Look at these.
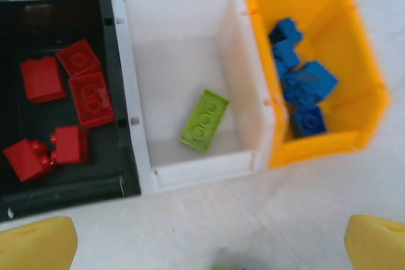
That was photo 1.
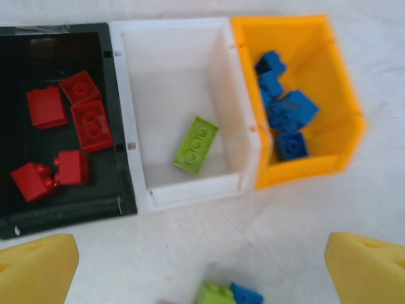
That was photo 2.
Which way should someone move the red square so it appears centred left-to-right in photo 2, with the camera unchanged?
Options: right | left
right
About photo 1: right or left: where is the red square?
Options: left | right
left
